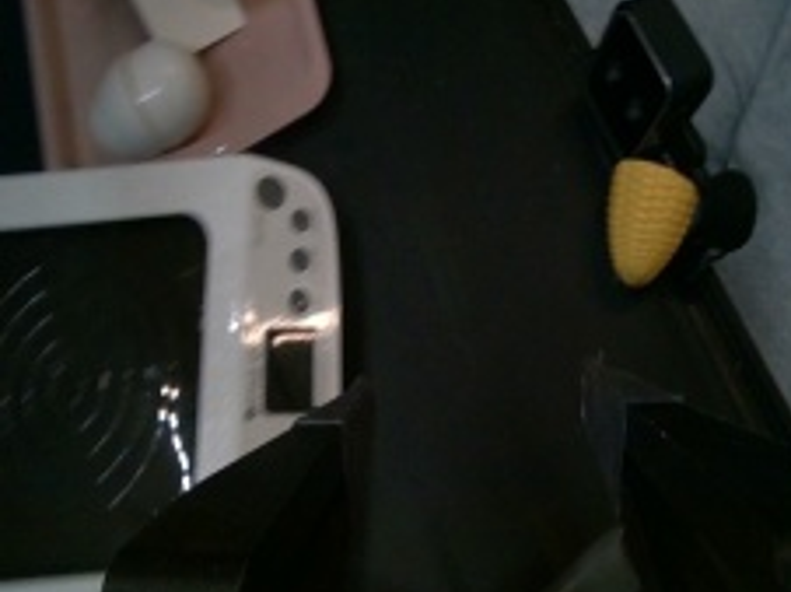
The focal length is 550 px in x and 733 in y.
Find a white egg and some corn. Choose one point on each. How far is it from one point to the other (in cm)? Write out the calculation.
White egg: pixel (148, 96), depth ≈ 26.6 cm
Corn: pixel (656, 218), depth ≈ 24.1 cm
Difference in the image plane ≈ 24.4 cm
Depth difference = 26.6 - 24.1 = 2.5 cm
Distance = √(difference in the image plane² + depth difference²) = √(24.4² + 2.5²) = 24.5 cm
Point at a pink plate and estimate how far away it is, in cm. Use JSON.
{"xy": [246, 75], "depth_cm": 29.8}
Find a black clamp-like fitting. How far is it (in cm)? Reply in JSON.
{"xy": [656, 61], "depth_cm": 24.1}
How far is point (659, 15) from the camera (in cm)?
24.9
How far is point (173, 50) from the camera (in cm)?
27.5
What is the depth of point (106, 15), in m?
0.307
